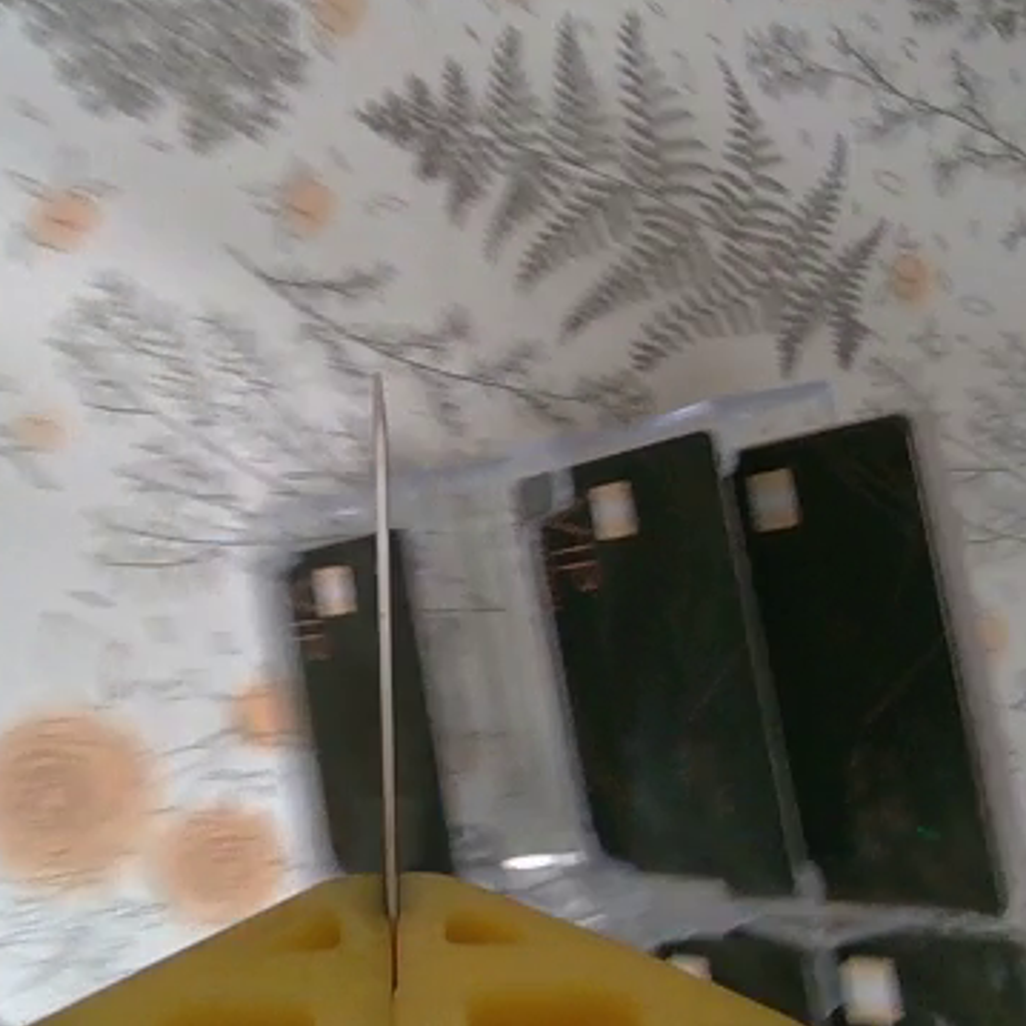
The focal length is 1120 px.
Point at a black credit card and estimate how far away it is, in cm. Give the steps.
Pixel: (835, 518)
Opposite edges: (817, 434), (910, 902)
Span in the image = sqrt((910 - 817)^2 + (902 - 434)^2) = 477 px
Physical span: about 8.4 cm
Distance = focal length * physical span / span in the image = 1120 * 8.4 / 477 = 19.7 cm
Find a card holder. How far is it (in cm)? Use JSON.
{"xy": [327, 578], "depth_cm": 25.9}
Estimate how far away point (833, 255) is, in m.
0.325
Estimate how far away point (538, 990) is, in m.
0.071
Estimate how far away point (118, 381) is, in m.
0.280
